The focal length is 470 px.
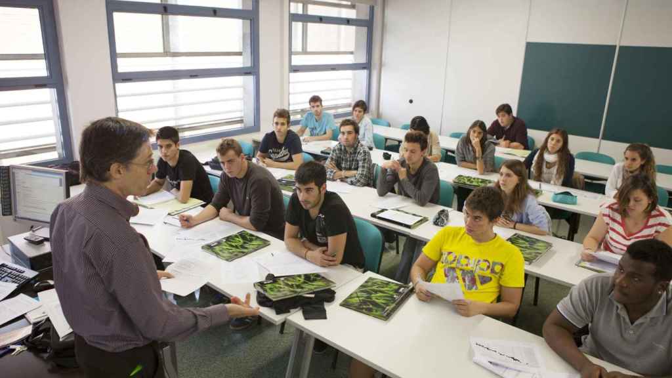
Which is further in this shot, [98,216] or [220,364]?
[220,364]

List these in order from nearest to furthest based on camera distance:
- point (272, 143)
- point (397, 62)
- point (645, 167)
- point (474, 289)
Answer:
point (474, 289)
point (645, 167)
point (272, 143)
point (397, 62)

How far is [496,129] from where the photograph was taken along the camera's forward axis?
682cm

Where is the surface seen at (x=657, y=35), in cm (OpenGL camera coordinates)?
(415, 198, -605)

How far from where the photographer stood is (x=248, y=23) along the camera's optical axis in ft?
21.1

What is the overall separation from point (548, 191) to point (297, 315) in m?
3.32

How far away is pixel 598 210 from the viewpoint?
13.3ft

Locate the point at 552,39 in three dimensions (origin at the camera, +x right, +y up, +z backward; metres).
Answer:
(3.16, 2.18, -6.81)

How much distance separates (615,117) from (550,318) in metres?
5.51

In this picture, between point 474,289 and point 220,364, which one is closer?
point 474,289

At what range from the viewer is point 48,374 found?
6.84 ft

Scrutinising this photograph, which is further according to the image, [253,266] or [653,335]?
[253,266]

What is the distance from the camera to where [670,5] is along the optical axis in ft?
19.2

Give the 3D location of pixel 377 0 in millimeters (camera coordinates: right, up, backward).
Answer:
(737, 3324, -8266)

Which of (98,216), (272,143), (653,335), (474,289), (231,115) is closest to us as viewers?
(98,216)

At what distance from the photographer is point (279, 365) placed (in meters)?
3.05

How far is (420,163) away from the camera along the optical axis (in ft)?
13.3

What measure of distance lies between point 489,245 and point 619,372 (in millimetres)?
805

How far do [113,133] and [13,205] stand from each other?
209 cm

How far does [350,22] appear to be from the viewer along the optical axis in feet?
26.3

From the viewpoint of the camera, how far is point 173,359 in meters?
2.35

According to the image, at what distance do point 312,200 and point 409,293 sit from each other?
31.1 inches

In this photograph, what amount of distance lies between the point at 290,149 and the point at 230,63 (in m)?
1.97
